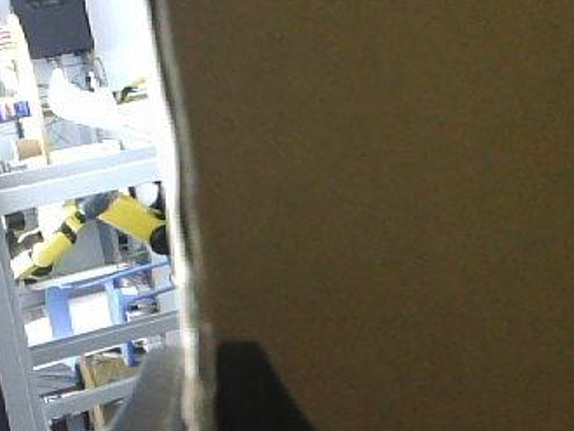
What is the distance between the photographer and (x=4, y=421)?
182.7cm

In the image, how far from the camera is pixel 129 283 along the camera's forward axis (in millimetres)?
5000

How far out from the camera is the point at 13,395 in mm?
1838

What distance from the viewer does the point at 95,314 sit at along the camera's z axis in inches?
196.84

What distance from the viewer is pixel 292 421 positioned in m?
0.10

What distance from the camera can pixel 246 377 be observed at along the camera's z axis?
0.345 ft

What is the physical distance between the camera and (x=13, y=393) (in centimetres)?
183.7
